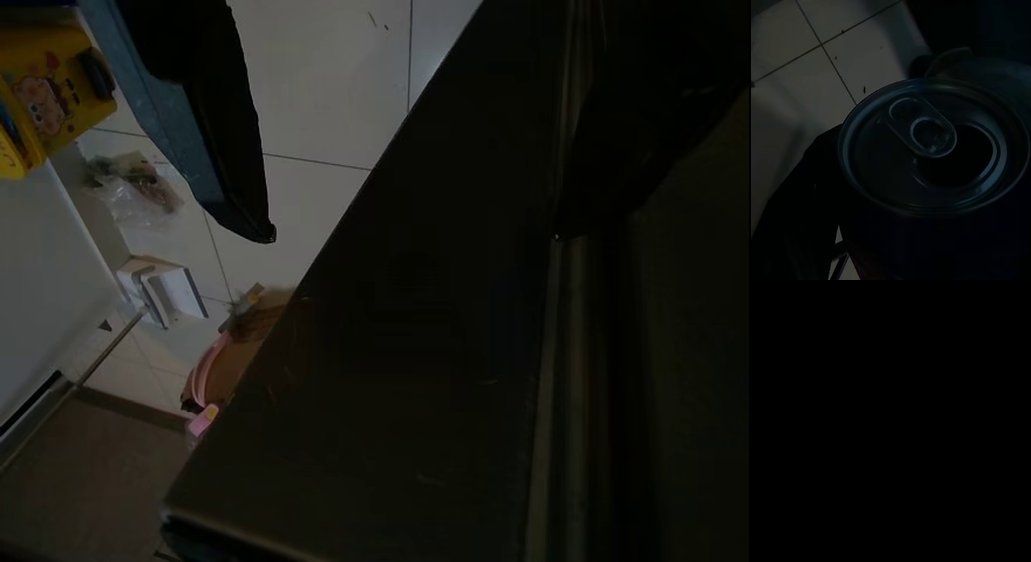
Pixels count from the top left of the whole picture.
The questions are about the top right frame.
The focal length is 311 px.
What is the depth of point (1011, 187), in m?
0.070
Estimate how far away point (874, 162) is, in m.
0.075
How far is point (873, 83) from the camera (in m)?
0.558
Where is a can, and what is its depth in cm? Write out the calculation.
Pixel: (931, 151)
Edges: (844, 180), (1024, 180)
Apparent size = 1024 - 844 = 180 px
Real size ≈ 4.2 cm
Distance from the camera = focal length × real size / apparent size = 311 × 4.2 / 180 = 7.3 cm
